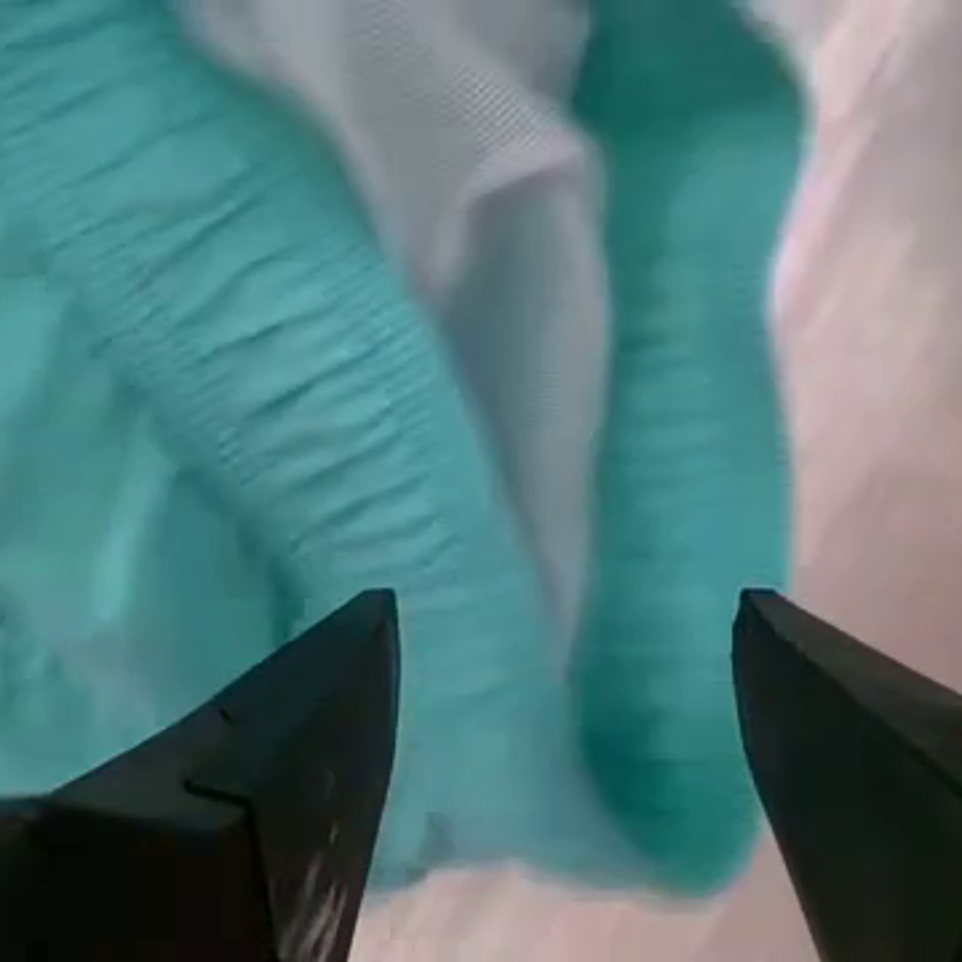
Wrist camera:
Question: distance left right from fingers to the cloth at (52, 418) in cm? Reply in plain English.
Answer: It's 9.3 centimeters to the left.

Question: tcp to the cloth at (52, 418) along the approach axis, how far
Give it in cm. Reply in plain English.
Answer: Around 6.4 centimeters forward.

